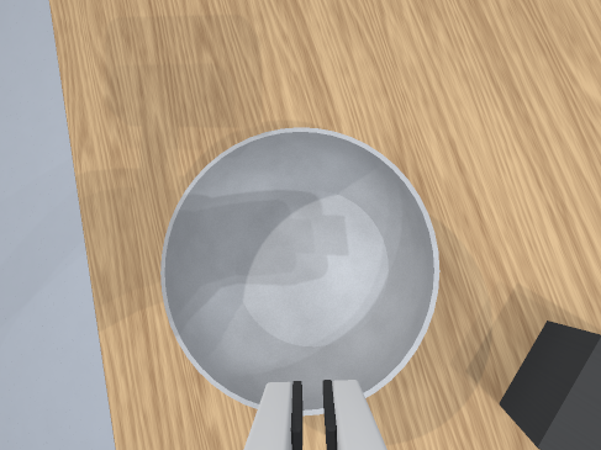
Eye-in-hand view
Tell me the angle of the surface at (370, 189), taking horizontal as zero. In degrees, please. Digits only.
56
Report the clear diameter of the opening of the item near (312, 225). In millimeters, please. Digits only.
130
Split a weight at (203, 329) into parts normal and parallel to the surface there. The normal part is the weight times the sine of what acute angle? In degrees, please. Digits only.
14
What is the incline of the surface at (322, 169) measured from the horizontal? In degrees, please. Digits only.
55
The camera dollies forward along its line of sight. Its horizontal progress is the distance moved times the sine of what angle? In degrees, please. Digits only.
14
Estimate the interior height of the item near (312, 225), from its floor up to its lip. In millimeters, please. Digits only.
48
